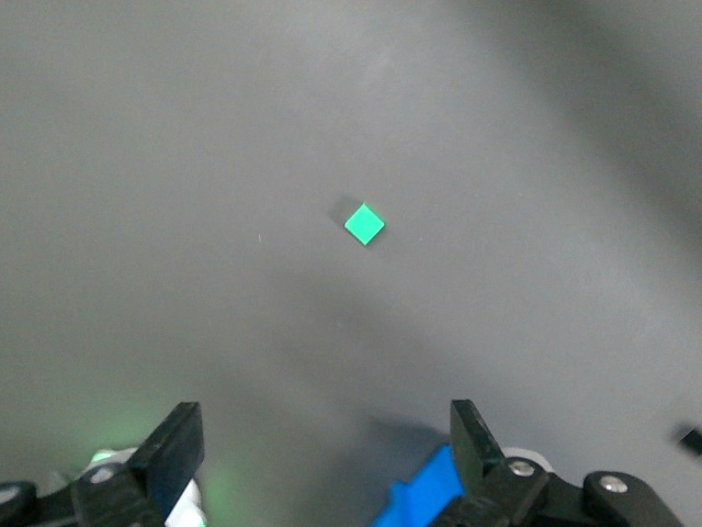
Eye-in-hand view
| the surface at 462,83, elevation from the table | 0.0 centimeters. |
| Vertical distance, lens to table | 55.8 centimeters. |
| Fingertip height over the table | 41.4 centimeters. |
